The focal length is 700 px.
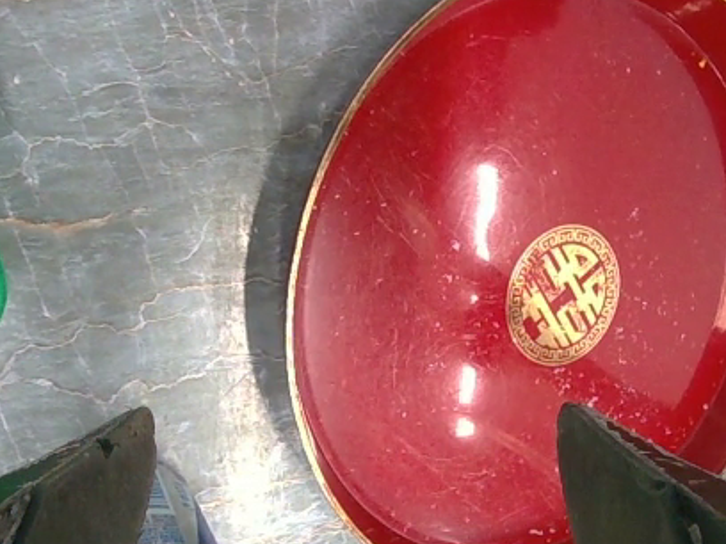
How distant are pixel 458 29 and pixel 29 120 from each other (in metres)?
0.167

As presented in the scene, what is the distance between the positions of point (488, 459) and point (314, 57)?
0.666ft

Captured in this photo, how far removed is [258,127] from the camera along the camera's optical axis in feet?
0.885

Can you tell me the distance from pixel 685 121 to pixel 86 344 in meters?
0.301

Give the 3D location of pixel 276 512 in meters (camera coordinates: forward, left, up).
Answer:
(0.299, 0.038, -0.106)

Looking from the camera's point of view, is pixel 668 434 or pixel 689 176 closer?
pixel 689 176

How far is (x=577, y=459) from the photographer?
0.132m

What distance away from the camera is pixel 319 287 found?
286 mm

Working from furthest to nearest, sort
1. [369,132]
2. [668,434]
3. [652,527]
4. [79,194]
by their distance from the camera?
[668,434], [369,132], [79,194], [652,527]

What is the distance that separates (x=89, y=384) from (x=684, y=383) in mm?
316

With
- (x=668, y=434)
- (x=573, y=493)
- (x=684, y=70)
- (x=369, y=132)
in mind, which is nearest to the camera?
(x=573, y=493)

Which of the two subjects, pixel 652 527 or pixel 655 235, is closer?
pixel 652 527

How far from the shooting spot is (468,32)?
0.295 metres

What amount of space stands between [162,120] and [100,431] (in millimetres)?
152

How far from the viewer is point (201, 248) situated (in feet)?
0.878

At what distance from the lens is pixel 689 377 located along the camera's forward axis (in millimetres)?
392

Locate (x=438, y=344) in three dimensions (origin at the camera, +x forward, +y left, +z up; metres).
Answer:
(0.316, -0.034, -0.033)

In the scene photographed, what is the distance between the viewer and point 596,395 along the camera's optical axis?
36.3cm

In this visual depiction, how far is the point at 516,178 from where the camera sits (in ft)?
1.045

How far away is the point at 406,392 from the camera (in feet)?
1.024

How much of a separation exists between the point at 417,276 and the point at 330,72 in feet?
0.300

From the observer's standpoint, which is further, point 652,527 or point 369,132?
point 369,132

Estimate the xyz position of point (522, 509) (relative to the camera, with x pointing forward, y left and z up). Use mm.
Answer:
(355, -83, -124)
